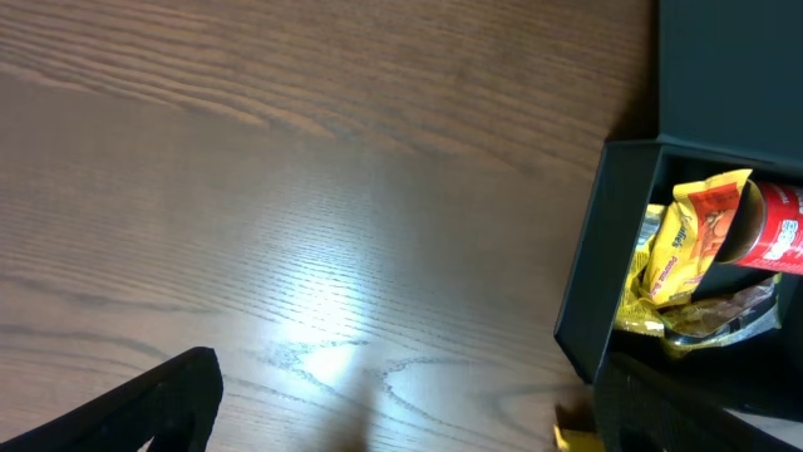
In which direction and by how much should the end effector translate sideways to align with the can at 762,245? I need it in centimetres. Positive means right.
25.3
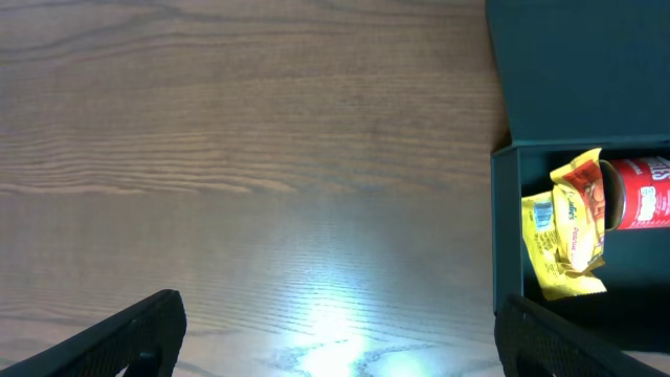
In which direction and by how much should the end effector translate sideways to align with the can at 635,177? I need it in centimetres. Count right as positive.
25.9
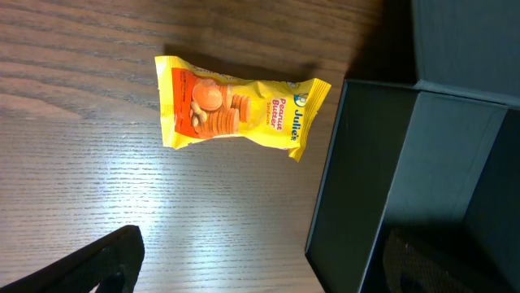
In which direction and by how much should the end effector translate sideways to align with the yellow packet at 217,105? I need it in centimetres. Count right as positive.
-2.9
